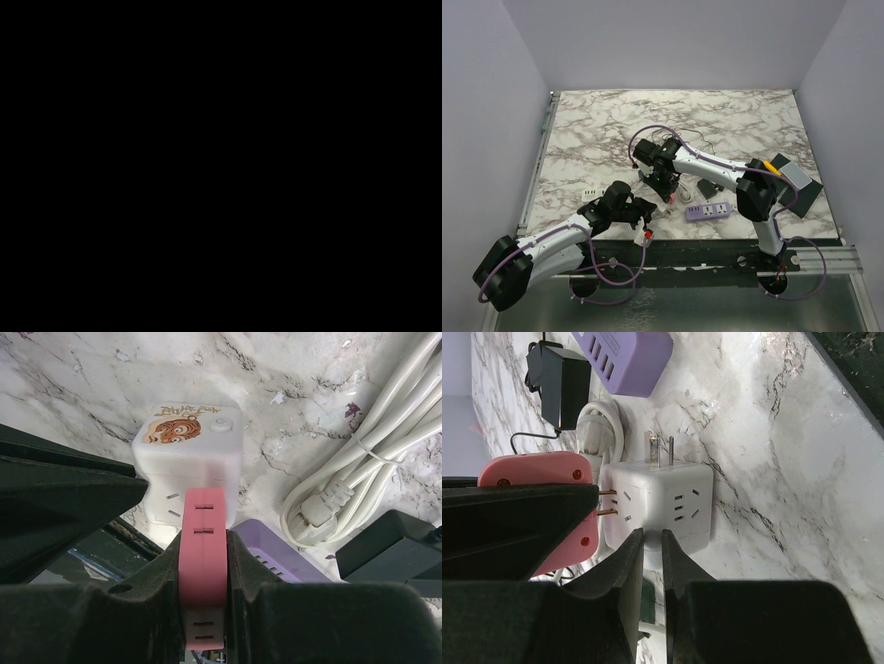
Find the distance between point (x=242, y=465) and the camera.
20.1 centimeters
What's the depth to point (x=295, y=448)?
18.8 centimeters
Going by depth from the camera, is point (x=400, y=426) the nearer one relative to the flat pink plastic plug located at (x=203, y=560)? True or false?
false
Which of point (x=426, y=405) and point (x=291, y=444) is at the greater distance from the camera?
point (x=291, y=444)
